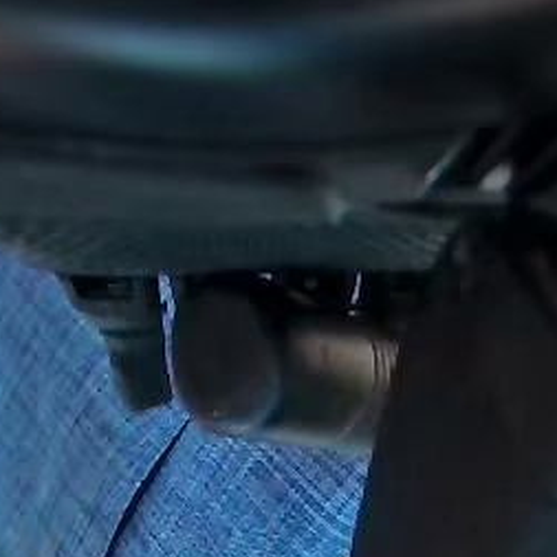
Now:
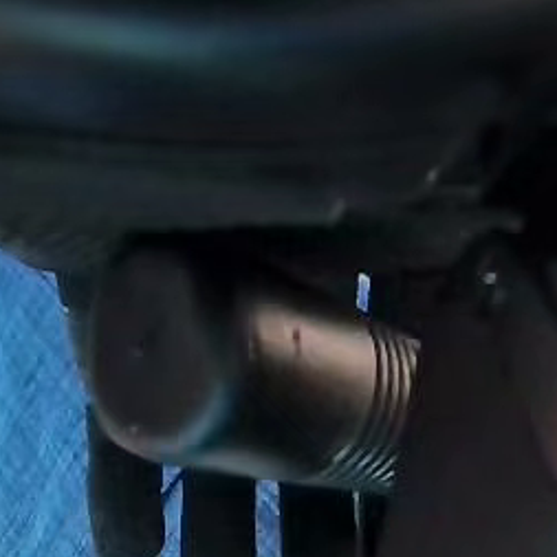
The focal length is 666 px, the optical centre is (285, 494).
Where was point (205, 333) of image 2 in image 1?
moved
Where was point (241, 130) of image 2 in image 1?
on the gripper
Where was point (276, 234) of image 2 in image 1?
on the gripper
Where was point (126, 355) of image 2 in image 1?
on the gripper
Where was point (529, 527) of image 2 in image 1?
on the gripper
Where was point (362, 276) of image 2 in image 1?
on the gripper
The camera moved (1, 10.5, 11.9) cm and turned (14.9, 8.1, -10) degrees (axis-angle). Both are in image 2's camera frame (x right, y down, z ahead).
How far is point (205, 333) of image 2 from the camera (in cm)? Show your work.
Match in image 1: it moved, so can't triangulate
Depth ≈ 6.7 cm
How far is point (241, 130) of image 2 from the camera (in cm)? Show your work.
Match in image 1: it moves with the camera, so can't triangulate
Depth ≈ 4.7 cm
